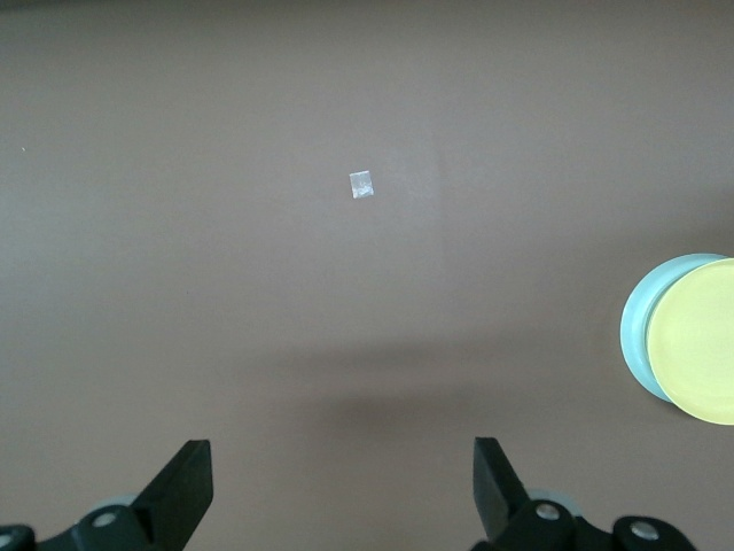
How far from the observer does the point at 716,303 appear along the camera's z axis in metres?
0.461

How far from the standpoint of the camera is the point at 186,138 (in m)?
0.531

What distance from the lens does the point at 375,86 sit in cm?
51.3

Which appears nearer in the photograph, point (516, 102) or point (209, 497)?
point (209, 497)

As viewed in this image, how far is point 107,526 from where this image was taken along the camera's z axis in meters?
0.100

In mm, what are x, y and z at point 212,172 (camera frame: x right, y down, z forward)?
(-190, -129, 533)

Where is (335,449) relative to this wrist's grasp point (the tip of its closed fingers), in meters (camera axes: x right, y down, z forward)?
(-0.033, 0.148, 0.389)

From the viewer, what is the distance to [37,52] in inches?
20.94

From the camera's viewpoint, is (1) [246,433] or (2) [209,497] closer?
(2) [209,497]

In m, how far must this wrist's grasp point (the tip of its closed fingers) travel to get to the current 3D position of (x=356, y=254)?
0.378

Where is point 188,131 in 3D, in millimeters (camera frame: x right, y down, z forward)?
(-218, -179, 530)

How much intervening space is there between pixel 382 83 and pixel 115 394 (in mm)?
508

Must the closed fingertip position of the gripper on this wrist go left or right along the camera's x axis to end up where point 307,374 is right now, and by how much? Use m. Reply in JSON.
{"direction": "left", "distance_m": 0.067}

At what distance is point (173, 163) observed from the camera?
0.534 m

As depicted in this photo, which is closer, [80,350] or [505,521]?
[505,521]

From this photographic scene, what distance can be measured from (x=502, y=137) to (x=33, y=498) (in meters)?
0.751

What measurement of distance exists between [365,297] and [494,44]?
1.072 ft

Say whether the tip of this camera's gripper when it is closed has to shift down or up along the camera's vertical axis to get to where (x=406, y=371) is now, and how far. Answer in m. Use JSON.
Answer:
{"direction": "down", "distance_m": 0.048}

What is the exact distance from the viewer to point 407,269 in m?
0.529

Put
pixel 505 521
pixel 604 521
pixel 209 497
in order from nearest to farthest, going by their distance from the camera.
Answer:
pixel 505 521 → pixel 209 497 → pixel 604 521

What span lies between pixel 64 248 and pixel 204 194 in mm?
193

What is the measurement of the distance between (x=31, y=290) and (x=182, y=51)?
354mm

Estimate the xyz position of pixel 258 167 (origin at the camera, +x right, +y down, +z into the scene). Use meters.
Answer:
(-0.133, -0.135, 0.529)

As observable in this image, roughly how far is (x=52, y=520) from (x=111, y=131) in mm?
510

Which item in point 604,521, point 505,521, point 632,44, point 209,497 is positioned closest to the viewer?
point 505,521

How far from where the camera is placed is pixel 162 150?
53.4 cm

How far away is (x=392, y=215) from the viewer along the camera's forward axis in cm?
52.5
